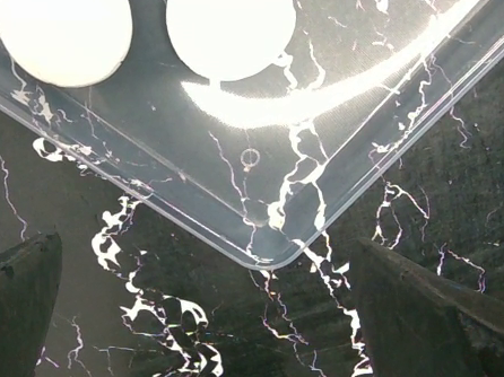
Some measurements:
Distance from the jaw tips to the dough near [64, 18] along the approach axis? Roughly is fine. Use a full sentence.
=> The gripper's remaining advance to be level with the dough near [64, 18] is 12cm.
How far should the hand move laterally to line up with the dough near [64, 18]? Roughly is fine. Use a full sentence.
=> Measured sideways from the fingers, the position of the dough near [64, 18] is 6cm left.
